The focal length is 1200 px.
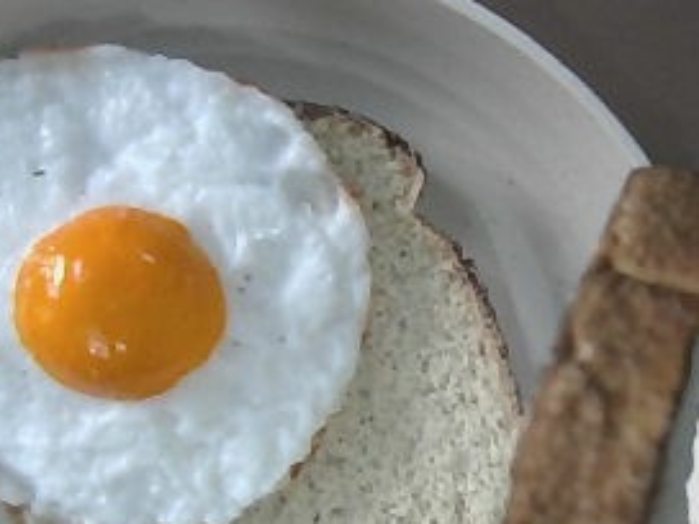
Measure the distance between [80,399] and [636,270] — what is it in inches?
4.85

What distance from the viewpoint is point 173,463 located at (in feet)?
0.74

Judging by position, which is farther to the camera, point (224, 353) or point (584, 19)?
point (584, 19)

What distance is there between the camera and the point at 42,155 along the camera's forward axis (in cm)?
22.5

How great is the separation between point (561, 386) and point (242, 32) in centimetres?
12.2

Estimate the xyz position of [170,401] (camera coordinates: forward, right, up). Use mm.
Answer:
(225, -33, -26)

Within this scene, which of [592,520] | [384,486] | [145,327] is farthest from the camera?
[384,486]

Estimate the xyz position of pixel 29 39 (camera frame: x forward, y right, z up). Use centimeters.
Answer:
(22.7, -5.6, 3.9)

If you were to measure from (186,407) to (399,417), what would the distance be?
0.04 m

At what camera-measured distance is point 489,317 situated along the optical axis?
0.778ft

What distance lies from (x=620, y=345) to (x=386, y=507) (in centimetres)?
11.7

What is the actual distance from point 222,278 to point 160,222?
15 millimetres

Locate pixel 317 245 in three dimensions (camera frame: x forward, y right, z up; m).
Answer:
(0.228, -0.006, 0.003)

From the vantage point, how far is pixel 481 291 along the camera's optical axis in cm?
23.8

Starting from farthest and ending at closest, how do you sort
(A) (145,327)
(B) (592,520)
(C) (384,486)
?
(C) (384,486) > (A) (145,327) > (B) (592,520)

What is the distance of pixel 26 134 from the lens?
22.5 centimetres

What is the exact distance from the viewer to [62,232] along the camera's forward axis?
8.67 inches

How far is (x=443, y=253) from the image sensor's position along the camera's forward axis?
0.24 m

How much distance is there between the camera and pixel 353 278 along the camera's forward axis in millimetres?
229

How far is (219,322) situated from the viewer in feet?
0.73

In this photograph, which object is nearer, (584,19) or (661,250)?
(661,250)

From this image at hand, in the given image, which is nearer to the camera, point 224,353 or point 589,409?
point 589,409

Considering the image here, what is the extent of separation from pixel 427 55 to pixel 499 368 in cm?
6.2
